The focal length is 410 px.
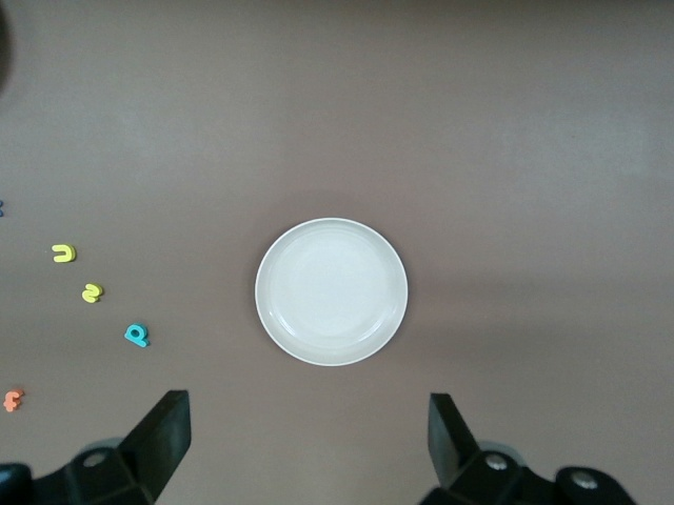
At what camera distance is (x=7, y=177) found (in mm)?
521

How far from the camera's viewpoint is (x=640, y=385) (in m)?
0.58

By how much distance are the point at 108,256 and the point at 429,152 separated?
1.459 feet

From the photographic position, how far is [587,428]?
0.59m

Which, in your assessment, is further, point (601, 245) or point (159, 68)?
point (601, 245)

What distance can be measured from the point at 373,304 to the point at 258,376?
0.19 metres

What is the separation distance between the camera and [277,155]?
0.52 meters

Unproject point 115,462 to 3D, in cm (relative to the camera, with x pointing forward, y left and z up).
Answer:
(10.6, 5.9, -5.5)

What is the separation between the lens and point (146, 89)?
1.670 feet

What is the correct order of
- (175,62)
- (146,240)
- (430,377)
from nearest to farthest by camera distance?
(175,62) < (146,240) < (430,377)

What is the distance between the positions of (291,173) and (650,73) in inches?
18.81

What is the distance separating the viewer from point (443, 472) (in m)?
0.13

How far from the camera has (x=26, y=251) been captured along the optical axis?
0.54 m

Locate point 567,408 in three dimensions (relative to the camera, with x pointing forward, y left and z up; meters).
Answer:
(0.584, -0.329, -0.224)

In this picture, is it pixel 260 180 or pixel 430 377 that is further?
pixel 430 377

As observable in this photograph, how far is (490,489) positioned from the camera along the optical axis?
9.5cm

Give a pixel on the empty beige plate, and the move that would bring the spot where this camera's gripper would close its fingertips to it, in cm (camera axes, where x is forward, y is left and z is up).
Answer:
(330,291), offset (38.5, 0.2, 0.9)

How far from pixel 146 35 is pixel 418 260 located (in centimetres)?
44.7
